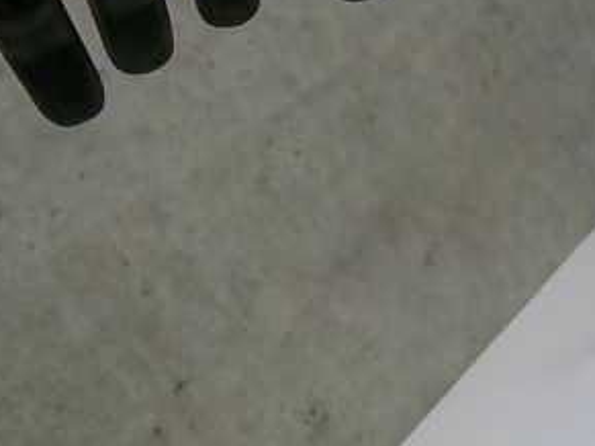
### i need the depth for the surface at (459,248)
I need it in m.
about 0.804 m

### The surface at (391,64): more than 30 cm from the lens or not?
yes

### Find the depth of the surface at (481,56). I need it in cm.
about 91.0 cm

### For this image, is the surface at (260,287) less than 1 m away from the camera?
yes

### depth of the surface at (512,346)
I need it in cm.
about 72.1 cm

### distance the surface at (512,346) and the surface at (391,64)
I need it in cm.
about 31.7 cm

